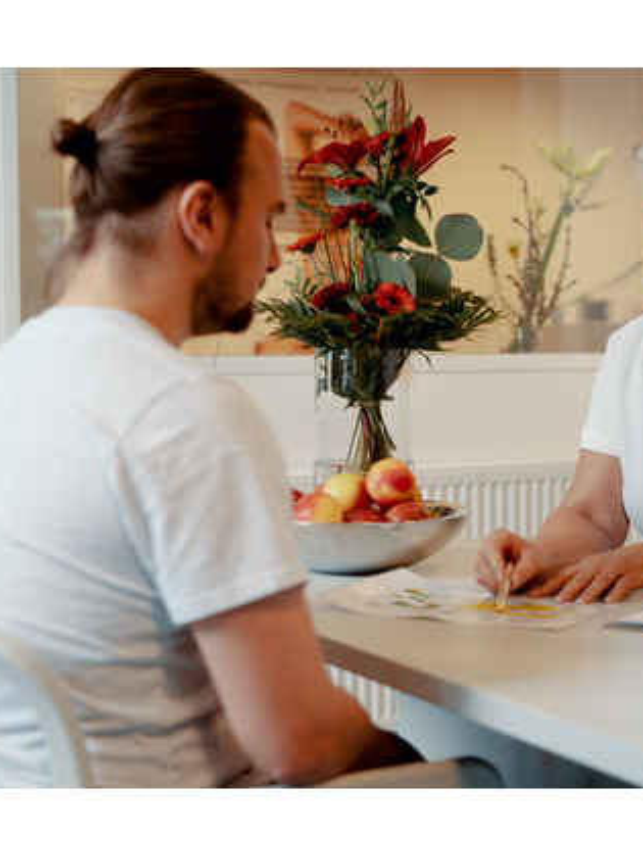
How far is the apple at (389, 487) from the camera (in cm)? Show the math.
Edge pixels: (366, 490), (414, 476)
Real size ≈ 8.0 cm
Apparent size = sqrt((414 - 366)^2 + (490 - 476)^2) = 50 px
Focal length ≈ 940 px
Distance = focal length * real size / apparent size = 940 * 8.0 / 50 = 150.4 cm
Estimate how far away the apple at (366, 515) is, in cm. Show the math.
Edge pixels: (344, 514), (383, 514)
Real size ≈ 6.1 cm
Apparent size = 383 - 344 = 39 px
Distance = focal length * real size / apparent size = 940 * 6.1 / 39 = 147.0 cm
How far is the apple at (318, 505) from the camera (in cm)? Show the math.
Edge pixels: (293, 508), (342, 510)
Real size ≈ 7.5 cm
Apparent size = sqrt((342 - 293)^2 + (510 - 508)^2) = 49 px
Distance = focal length * real size / apparent size = 940 * 7.5 / 49 = 143.9 cm
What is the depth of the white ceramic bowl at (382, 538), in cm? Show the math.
Edge pixels: (298, 548), (467, 521)
Real size ≈ 26.2 cm
Apparent size = sqrt((467 - 298)^2 + (548 - 521)^2) = 171 px
Distance = focal length * real size / apparent size = 940 * 26.2 / 171 = 144.0 cm
